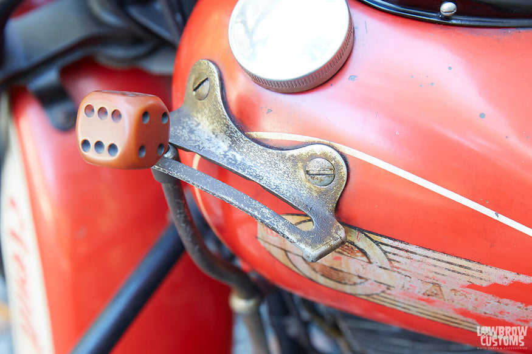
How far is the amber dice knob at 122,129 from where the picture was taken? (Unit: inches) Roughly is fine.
12
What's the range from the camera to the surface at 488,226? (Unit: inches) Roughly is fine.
13
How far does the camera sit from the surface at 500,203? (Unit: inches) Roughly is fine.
13
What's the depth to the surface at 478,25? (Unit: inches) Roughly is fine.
13
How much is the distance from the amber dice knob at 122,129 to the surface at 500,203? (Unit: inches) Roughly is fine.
7
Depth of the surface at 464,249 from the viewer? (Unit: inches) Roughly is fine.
13
